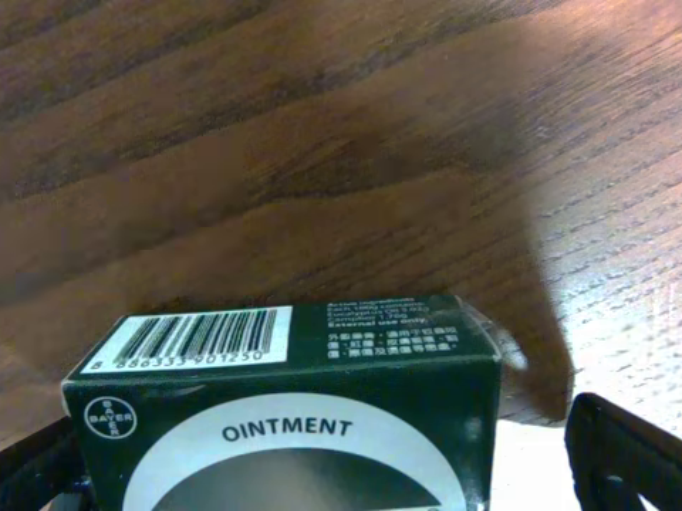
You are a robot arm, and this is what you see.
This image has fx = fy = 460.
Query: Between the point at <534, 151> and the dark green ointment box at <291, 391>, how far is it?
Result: 2.3 in
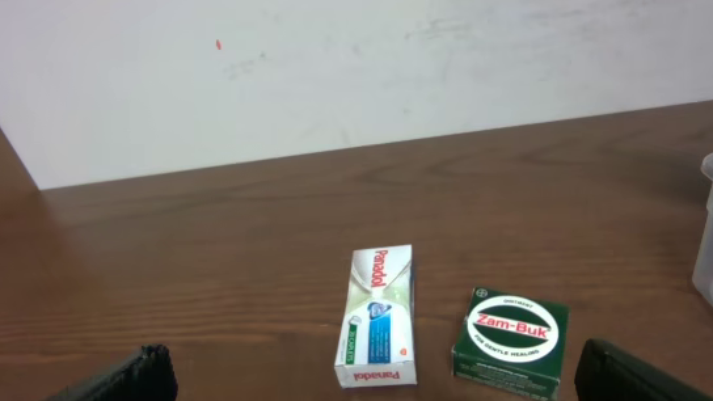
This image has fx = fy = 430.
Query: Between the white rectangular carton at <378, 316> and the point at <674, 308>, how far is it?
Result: 8.2 in
